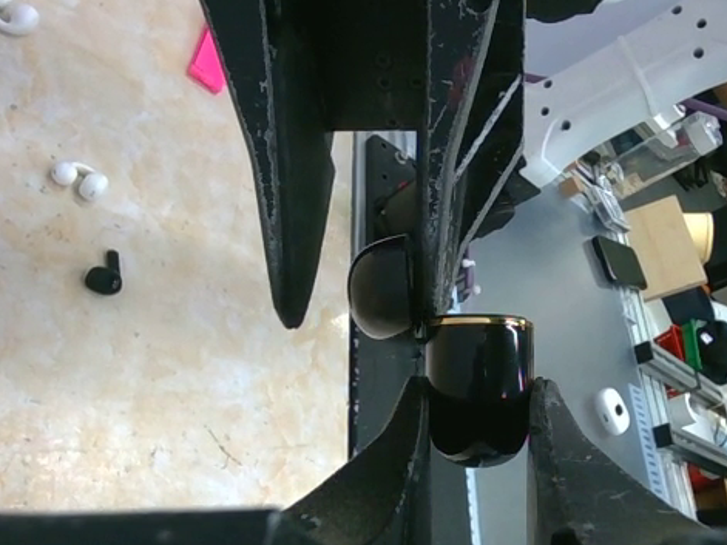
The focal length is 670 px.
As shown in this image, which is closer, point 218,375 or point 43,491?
point 43,491

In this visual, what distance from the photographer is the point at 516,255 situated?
769mm

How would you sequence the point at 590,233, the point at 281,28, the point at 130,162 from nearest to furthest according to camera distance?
the point at 281,28
the point at 130,162
the point at 590,233

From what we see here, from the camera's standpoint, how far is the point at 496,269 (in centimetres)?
72.4

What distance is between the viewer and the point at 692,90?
44.4cm

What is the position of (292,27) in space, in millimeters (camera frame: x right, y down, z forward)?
(-17, -62, 177)

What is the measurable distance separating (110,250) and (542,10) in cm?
27.5

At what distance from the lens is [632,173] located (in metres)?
1.052

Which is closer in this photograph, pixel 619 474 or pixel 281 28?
pixel 619 474

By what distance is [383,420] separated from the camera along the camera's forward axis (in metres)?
0.504

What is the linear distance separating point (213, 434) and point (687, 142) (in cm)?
89.8

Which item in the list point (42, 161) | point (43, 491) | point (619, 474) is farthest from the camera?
point (42, 161)

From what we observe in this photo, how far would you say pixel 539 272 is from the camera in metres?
0.795

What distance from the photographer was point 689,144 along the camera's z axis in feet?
3.291

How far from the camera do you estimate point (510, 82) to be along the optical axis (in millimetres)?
188

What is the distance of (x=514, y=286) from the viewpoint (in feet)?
2.404

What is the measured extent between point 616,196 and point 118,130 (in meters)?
0.846

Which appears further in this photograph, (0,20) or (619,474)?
(0,20)

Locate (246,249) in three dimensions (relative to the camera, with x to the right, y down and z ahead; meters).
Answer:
(-0.079, -0.015, 0.490)

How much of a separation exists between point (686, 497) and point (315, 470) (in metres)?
0.616

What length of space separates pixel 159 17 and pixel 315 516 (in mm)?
524

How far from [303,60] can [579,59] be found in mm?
364

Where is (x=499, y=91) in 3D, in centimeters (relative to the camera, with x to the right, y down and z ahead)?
(3.9, -5.1, 18.8)
